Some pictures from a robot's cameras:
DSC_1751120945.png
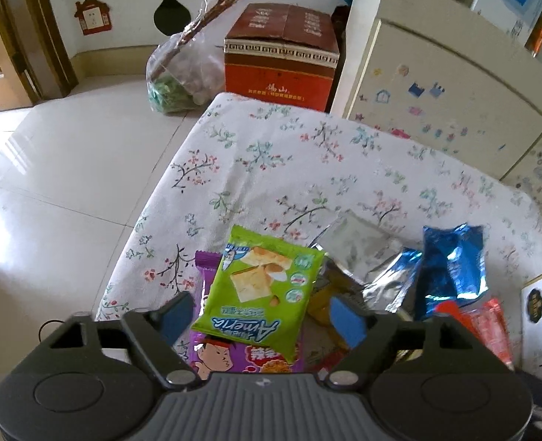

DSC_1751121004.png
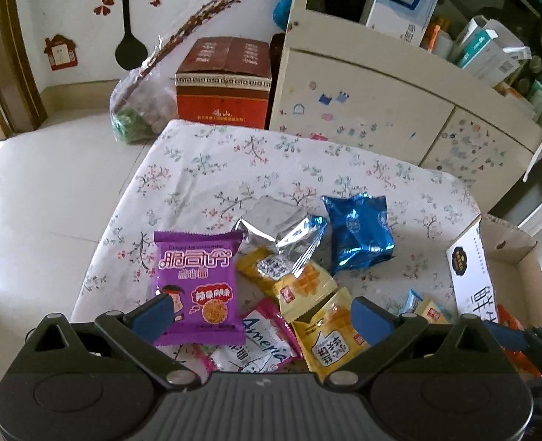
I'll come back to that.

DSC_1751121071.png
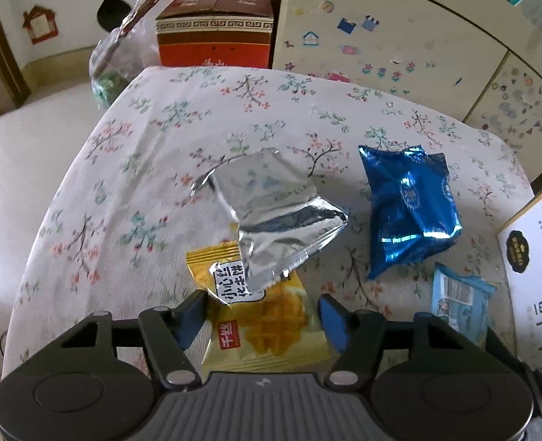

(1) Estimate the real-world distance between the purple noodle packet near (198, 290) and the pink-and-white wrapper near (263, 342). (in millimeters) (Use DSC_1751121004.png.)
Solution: 74 millimeters
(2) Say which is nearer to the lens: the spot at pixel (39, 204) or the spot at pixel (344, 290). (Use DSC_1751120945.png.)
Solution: The spot at pixel (344, 290)
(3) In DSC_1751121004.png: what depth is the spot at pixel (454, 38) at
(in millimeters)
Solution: 284 millimeters
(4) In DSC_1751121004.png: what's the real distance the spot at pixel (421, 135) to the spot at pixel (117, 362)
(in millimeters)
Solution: 474 millimeters
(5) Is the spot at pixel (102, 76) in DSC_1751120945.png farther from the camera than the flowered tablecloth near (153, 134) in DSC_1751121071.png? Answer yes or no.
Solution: Yes
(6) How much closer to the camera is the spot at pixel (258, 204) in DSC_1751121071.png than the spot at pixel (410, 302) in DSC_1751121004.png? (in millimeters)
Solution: 114 millimeters
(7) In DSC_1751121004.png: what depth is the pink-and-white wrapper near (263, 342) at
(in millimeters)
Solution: 227 millimeters
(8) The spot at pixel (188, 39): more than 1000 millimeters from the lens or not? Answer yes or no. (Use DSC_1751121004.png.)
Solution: No
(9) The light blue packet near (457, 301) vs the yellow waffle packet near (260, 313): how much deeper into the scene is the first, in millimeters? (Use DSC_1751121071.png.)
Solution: 29 millimeters
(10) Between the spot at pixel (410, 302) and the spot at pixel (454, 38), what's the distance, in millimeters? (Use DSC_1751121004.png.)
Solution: 395 millimeters
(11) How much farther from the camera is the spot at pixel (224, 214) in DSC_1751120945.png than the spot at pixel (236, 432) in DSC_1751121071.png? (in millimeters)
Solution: 207 millimeters
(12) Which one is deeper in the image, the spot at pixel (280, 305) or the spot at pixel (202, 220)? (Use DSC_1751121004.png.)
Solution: The spot at pixel (202, 220)
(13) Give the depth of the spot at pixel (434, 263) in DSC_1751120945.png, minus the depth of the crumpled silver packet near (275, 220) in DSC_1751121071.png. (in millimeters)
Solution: 48 millimeters
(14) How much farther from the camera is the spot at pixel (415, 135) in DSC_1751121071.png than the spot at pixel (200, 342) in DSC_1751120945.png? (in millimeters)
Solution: 94 millimeters
